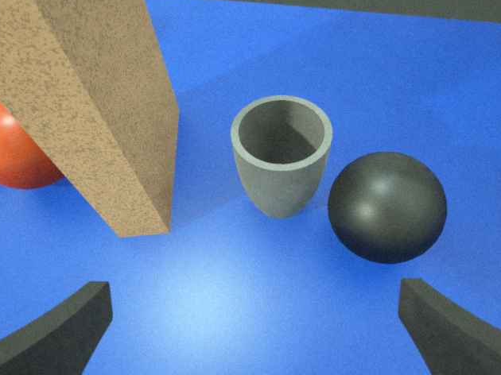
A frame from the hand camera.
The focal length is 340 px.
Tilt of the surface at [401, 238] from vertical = 28°
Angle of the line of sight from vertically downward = 34°
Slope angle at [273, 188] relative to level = 88°
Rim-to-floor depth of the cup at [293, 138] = 0.065 metres
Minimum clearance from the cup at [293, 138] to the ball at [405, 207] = 0.007 metres
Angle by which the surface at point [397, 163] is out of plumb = 75°
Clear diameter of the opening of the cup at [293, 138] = 0.048 metres
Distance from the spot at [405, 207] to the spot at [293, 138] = 0.088 metres
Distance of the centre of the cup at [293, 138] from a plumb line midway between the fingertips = 0.099 metres
